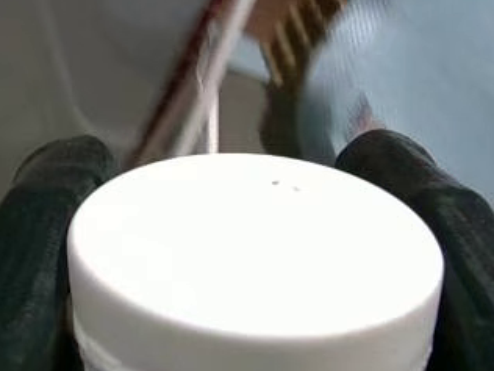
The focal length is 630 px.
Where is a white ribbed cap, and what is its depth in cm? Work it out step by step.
Pixel: (255, 296)
Endpoints: (74, 329), (433, 329)
Span in pixels = 433 - 74 = 359 px
Real span ≈ 3.4 cm
Depth = focal length · real span / span in pixels = 630 · 3.4 / 359 = 6.0 cm
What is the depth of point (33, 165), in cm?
8.8
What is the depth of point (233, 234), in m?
0.06
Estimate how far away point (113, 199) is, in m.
0.07
